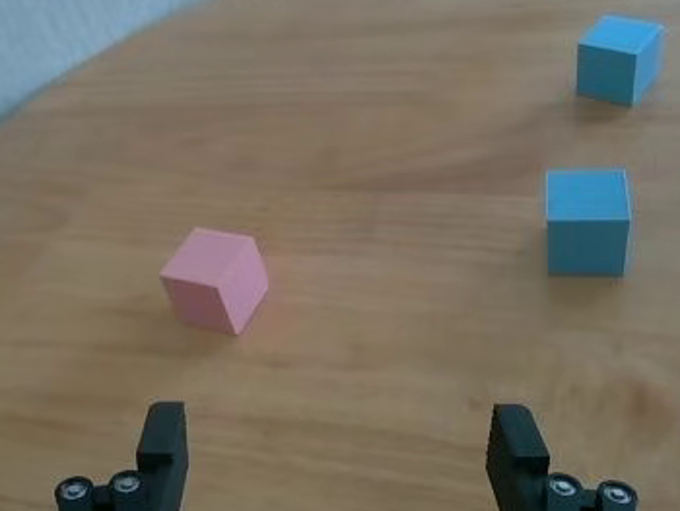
Which of the point at 53,257 and the pink block at pixel 216,280 is at the greater distance from the camera?
It would be the point at 53,257.
Which of the point at 286,395 and the point at 18,61 is at the greater distance from the camera?
It would be the point at 18,61.
Which of the point at 306,309 and the point at 133,243 is at the greater distance from the camera?
It would be the point at 133,243.
The point at 589,263 closer than 0.2 meters to the lens?
no
Please tell me the depth of the point at 457,306 as seen from the camera. I need it in metres.
Looks like 0.312 meters.
What's the distance between the point at 589,263 and the point at 53,257 (metres)?
0.255 meters or so.
